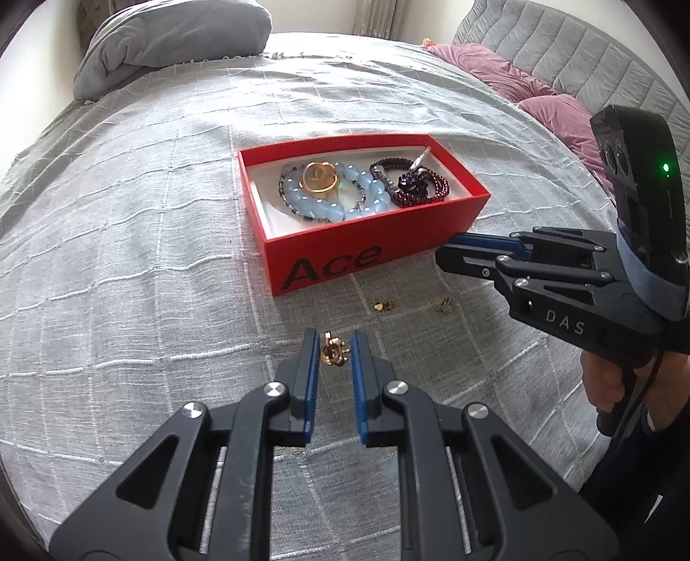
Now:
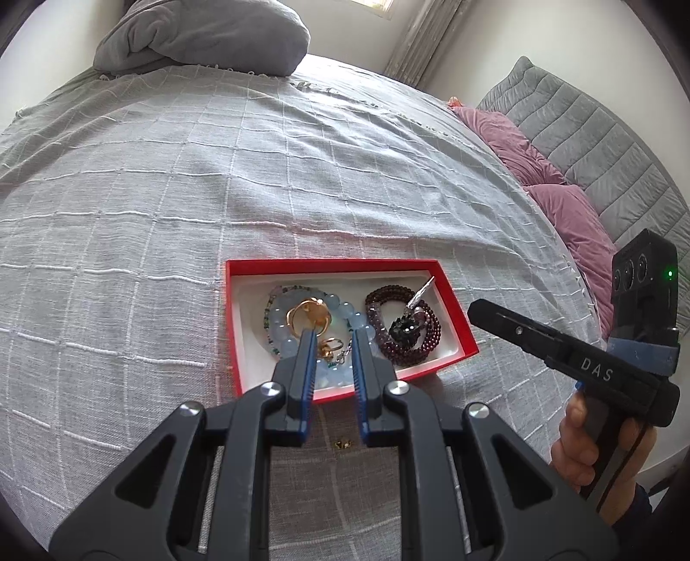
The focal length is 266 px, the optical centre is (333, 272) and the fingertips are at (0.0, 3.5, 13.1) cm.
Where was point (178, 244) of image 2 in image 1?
[195, 179]
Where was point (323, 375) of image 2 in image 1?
[341, 217]
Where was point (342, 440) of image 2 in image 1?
[381, 301]
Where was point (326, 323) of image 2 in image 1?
[335, 178]
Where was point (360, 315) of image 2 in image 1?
[366, 174]
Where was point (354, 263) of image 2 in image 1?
[353, 140]
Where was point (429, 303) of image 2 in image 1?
[432, 168]
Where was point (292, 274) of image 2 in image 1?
[299, 156]
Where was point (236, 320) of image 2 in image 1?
[254, 196]
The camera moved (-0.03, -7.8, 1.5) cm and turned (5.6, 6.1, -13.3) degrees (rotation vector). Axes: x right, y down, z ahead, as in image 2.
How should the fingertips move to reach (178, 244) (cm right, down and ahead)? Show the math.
Match in image 1: (195, 179)
Lens distortion: too large to triangulate
Depth: about 20.8 cm
Right of the camera: about -13.9 cm
Down from the camera: about -2.5 cm
Offset = (right, down, depth) - fingertips = (-13.9, -2.5, 20.8) - (0.0, 3.5, 13.1) = (-13.9, -6.0, 7.7) cm
Would closing now pinch that exact spot? no
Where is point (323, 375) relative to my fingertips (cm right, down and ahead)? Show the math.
Match in image 1: (341, 217)
Lens distortion: small
Corrected for the turn = (341, 217) rotated by (-5.6, -6.1, 13.3) degrees = (322, 243)
Shift in y = 243 - 375 = -132 px
Pixels from centre = 243 - 272 = -29 px
Depth = (focal length * move down - pixels from centre * move ahead) / shift = (266 * (-7.8) - (-29) * 1.5) / (-132) = (-2074.8 - (-43.5)) / (-132) = -2031.3 / (-132) = 15.4 cm
Right of the camera: about -0.6 cm
Down from the camera: about 6.3 cm
Offset = (right, down, depth) - fingertips = (-0.6, 6.3, 15.4) - (0.0, 3.5, 13.1) = (-0.6, 2.8, 2.3) cm
Would closing now pinch that exact spot? no
